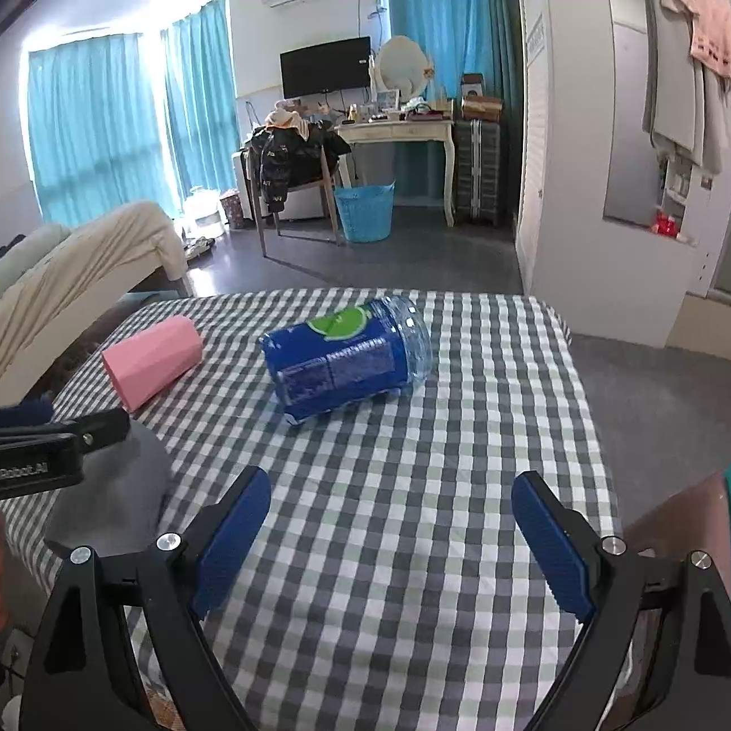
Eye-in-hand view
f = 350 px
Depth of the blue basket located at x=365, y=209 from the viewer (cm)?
~176.7 cm
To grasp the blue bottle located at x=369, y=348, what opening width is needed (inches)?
~2.4 in
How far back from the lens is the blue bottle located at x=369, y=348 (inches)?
~8.7 in
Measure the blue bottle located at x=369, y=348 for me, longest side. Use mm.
~107 mm
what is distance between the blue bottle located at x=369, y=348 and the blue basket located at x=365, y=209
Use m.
~1.802 m
